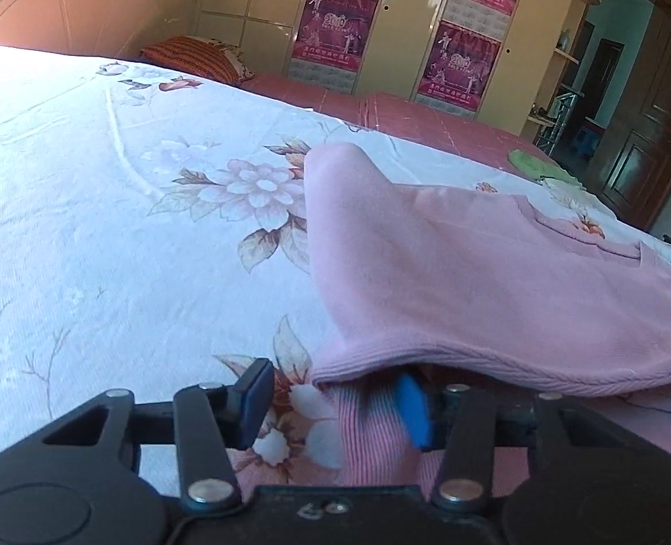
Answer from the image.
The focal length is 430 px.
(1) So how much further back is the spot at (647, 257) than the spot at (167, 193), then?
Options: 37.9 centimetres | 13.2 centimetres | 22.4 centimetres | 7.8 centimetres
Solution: 13.2 centimetres
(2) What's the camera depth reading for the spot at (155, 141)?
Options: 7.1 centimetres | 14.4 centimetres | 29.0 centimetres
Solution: 29.0 centimetres
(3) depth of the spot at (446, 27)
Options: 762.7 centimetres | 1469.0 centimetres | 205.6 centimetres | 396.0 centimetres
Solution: 205.6 centimetres
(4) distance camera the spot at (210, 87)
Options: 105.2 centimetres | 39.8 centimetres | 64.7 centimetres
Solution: 39.8 centimetres
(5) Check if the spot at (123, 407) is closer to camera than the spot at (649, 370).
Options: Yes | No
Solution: Yes
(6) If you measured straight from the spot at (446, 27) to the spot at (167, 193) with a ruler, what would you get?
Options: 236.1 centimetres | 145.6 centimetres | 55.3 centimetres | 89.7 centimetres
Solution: 236.1 centimetres
